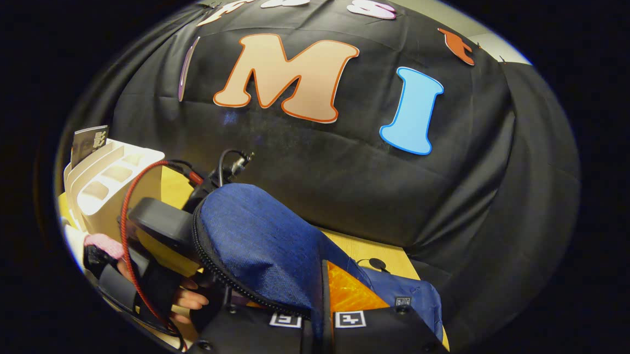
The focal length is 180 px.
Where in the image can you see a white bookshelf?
[106, 189]

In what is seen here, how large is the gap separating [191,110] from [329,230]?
649 mm

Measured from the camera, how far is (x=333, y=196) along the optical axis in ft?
1.497

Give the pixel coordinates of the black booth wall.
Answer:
(353, 178)

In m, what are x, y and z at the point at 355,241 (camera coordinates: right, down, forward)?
(0.119, 0.213, 0.467)

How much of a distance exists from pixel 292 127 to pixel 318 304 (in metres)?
0.426

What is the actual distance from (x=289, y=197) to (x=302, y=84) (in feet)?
1.146

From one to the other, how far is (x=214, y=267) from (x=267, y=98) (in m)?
0.452

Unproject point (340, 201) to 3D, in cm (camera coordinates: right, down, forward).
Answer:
(6.9, 7.3, 45.7)

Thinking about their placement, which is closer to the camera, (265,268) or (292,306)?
(292,306)

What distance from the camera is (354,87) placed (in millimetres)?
388

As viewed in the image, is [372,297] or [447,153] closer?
[372,297]

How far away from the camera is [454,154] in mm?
380

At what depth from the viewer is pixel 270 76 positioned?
38.5cm

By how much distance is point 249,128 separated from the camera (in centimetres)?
44.3

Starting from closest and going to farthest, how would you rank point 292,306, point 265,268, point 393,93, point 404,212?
point 292,306, point 265,268, point 393,93, point 404,212

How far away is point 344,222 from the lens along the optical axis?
47.1 cm

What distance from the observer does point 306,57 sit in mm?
363

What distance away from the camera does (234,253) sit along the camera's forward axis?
3.56 inches

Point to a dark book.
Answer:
(87, 143)
